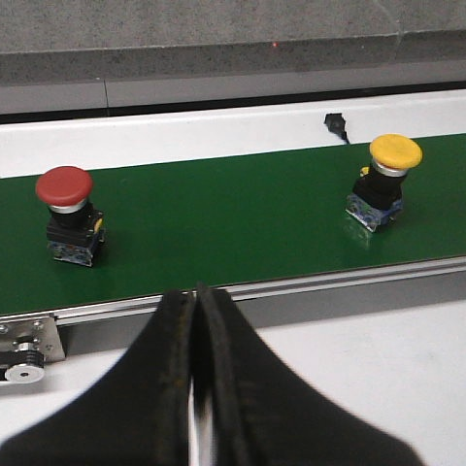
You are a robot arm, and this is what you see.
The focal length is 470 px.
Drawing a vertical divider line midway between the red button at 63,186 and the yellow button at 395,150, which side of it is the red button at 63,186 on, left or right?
left
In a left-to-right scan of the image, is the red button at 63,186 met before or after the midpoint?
before
